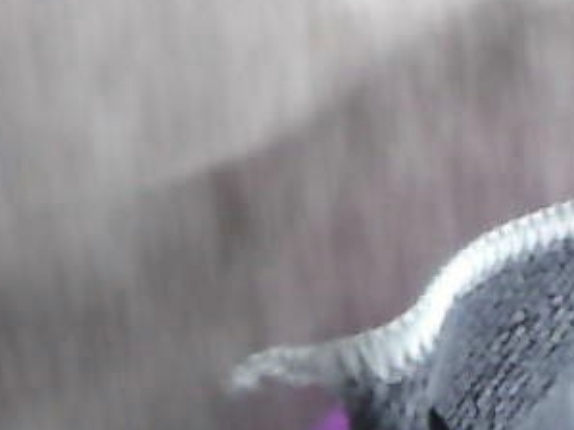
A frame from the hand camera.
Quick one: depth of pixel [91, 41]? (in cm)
11.6 cm.

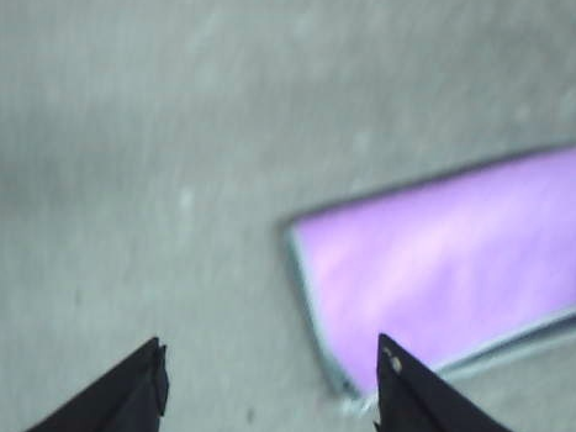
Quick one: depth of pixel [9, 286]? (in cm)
31.6 cm.

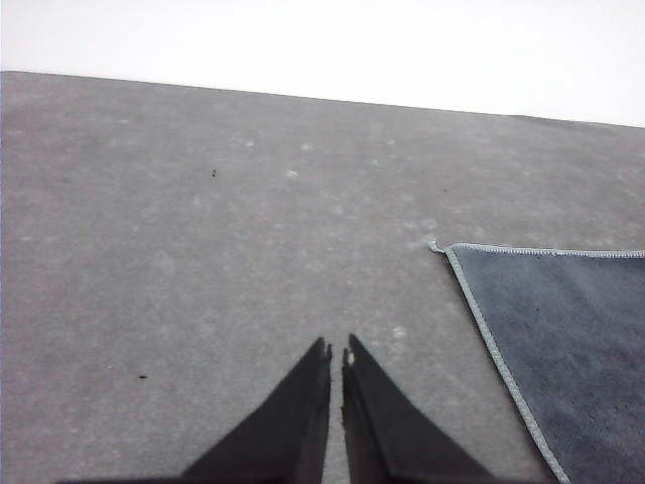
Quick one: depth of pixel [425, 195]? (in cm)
47.4 cm.

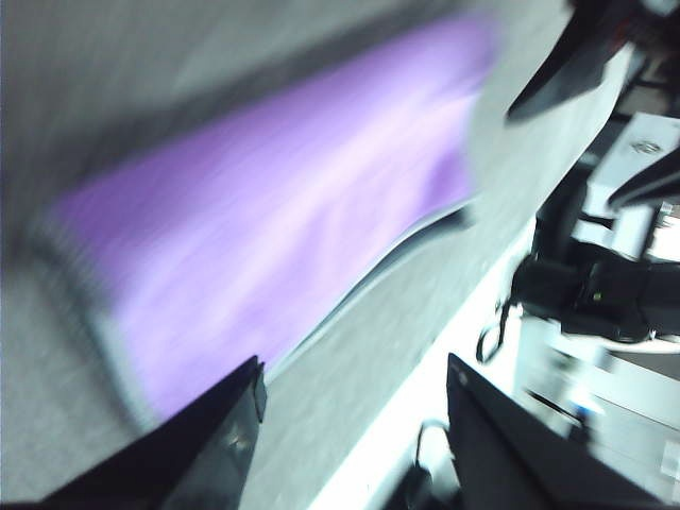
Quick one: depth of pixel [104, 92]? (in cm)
12.5 cm.

